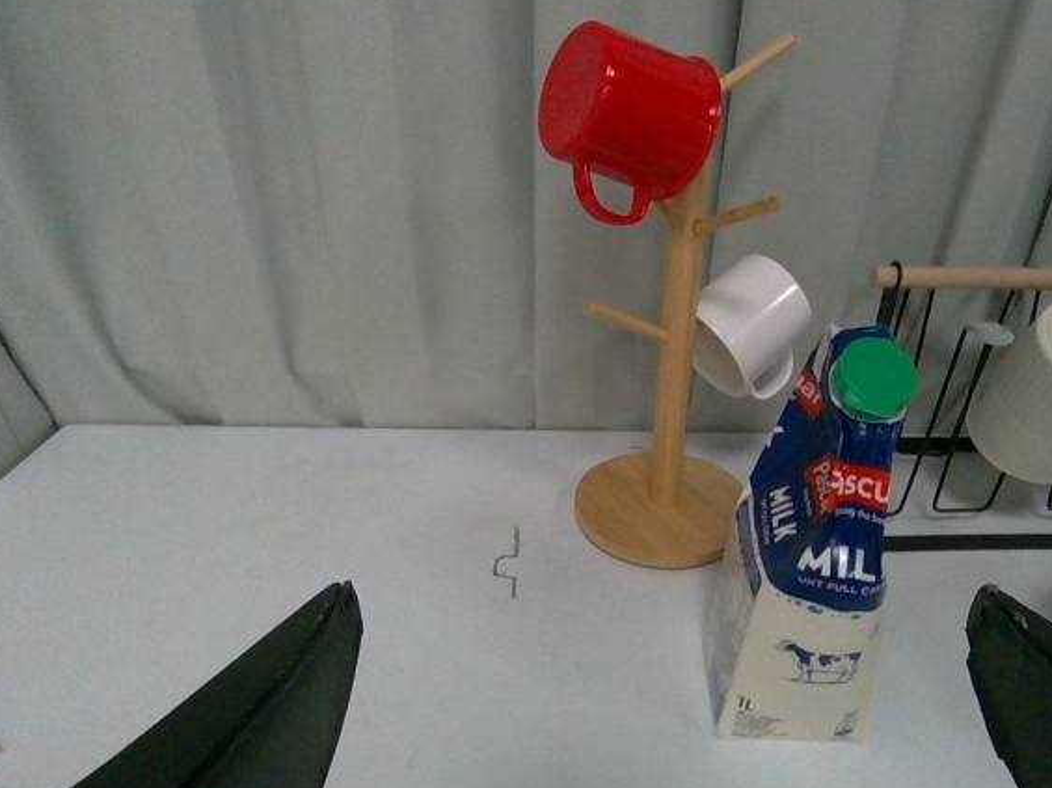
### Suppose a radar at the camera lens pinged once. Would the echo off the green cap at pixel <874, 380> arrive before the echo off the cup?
yes

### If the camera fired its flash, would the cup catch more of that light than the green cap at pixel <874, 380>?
no

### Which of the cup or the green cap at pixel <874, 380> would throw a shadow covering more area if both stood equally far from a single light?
the cup

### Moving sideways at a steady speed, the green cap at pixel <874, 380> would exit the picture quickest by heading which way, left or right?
right

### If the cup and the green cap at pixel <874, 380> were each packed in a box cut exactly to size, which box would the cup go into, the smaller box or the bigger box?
the bigger box

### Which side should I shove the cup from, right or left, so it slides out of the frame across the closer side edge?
left

